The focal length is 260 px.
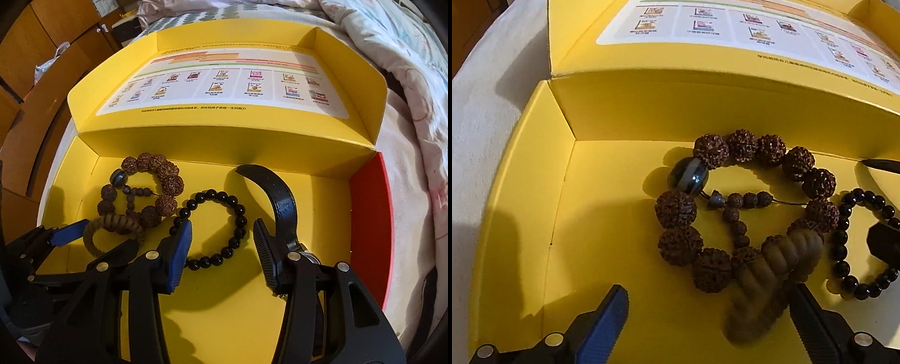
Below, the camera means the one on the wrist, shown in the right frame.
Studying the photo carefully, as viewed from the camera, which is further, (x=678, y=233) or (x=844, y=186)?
(x=844, y=186)

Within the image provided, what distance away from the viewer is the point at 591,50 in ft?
0.430

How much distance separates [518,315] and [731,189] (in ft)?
0.424

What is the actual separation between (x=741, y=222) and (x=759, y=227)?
0.012 meters

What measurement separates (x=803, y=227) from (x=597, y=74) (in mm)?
130

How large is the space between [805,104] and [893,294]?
13.0 centimetres

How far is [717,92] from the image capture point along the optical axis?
0.425 feet

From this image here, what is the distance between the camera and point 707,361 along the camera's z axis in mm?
101

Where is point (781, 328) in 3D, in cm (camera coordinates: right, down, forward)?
(5.1, 7.1, 10.7)

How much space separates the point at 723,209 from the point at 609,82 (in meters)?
0.091

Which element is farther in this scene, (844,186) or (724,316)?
(844,186)

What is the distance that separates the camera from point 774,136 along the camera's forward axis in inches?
5.62

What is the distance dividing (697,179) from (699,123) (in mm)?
38

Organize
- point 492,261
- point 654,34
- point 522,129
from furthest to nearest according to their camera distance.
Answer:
point 654,34
point 522,129
point 492,261

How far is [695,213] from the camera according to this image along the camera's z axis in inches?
4.89

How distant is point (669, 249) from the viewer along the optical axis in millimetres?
116

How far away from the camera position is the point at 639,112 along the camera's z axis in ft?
0.474

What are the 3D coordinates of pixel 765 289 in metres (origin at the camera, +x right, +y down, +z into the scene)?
(0.039, 0.046, 0.102)

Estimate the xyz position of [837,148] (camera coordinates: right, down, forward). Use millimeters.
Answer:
(108, -26, 153)

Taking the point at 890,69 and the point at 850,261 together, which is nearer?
the point at 850,261

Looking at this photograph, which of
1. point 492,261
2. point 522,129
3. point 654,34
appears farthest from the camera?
point 654,34

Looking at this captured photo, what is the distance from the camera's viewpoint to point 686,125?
15.2 cm

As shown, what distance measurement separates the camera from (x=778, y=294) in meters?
0.102
